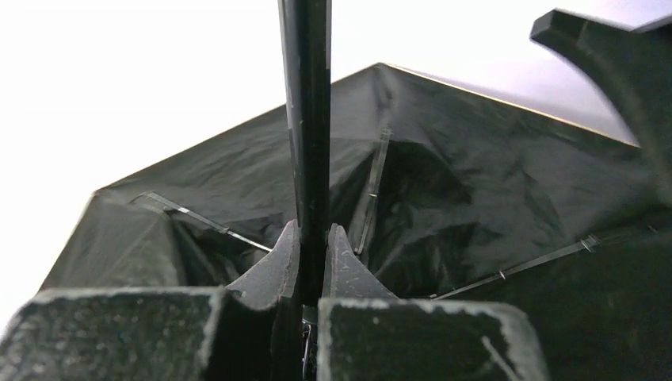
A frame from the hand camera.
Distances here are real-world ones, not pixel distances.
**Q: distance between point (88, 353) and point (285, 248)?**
3.0 inches.

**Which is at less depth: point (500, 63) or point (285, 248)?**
Point (285, 248).

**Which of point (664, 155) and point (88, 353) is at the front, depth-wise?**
Point (88, 353).

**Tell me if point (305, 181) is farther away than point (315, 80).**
Yes.

